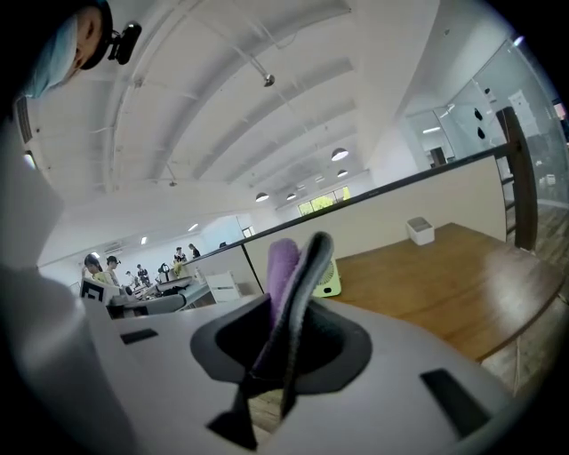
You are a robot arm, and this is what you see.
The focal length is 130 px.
Please estimate how far point (x=282, y=126) lies from the fan at pixel (x=331, y=283). [feet]
14.2 feet.
Please estimate how far point (x=212, y=136) lies from point (x=305, y=146). [feet]
10.3 feet.
Please estimate how far point (x=220, y=112) lies from point (x=188, y=152). [feet]
4.5 feet.
